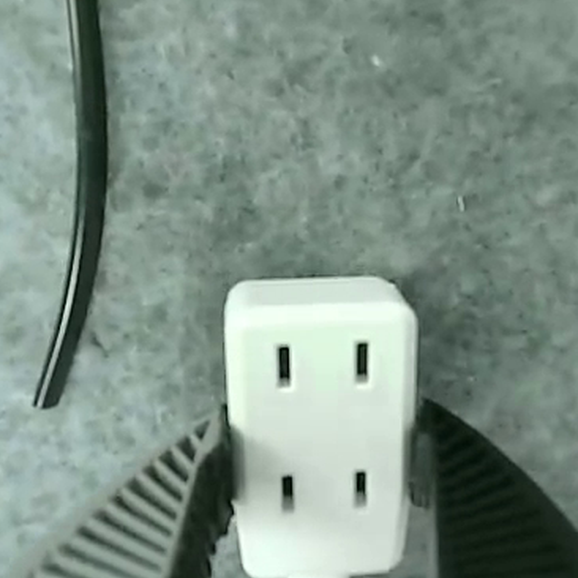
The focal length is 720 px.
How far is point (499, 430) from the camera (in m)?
0.12
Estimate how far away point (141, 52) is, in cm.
10.7
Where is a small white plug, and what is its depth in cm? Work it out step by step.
Position in the image: (321, 351)
Opposite edges: (234, 437), (408, 437)
Span in pixels = 408 - 234 = 174 px
Real span ≈ 2.6 cm
Distance from the camera = focal length × real span / span in pixels = 720 × 2.6 / 174 = 10.8 cm
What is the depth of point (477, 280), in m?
0.12
